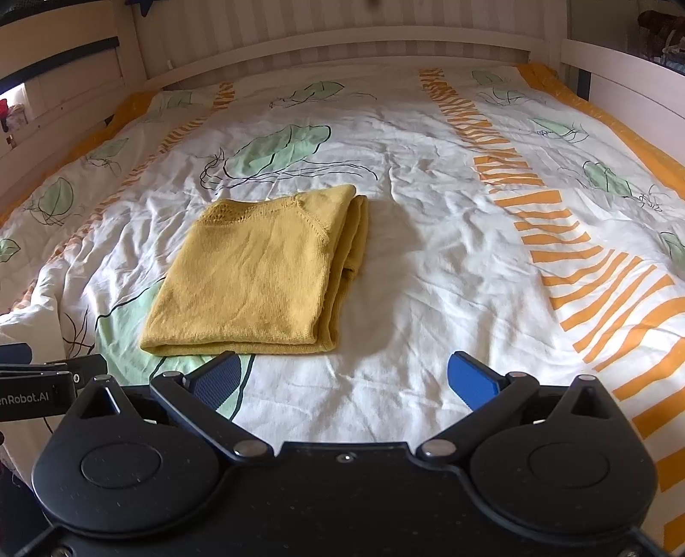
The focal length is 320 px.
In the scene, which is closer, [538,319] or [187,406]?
[187,406]

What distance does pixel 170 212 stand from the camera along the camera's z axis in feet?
1.554

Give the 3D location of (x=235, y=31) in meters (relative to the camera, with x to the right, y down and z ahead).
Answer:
(-0.473, -1.061, 0.995)

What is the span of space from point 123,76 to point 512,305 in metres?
1.650

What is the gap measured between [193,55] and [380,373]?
1.542 metres

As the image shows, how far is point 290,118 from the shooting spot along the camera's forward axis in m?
0.757

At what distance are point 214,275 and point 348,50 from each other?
1212 millimetres

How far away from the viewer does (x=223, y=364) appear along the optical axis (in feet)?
0.358

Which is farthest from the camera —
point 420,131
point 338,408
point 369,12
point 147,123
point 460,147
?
point 369,12

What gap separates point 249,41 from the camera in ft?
3.391

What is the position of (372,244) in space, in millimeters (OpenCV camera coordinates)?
(27, -38, 332)

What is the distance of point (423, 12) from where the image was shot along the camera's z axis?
2.983 feet

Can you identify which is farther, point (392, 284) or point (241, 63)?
point (241, 63)

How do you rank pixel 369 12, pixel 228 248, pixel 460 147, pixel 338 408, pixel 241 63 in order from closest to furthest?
pixel 338 408, pixel 228 248, pixel 460 147, pixel 369 12, pixel 241 63

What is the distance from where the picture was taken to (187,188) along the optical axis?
1.758ft

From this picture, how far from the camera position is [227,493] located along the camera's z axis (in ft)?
0.142

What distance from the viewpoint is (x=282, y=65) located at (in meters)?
1.114

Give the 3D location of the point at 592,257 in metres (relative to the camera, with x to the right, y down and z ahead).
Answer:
(0.261, -0.024, 0.265)

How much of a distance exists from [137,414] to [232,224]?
322 millimetres

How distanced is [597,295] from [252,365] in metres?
0.297

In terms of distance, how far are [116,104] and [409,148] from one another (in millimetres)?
1294

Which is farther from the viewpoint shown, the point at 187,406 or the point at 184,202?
the point at 184,202

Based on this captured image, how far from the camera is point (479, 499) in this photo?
4.1cm
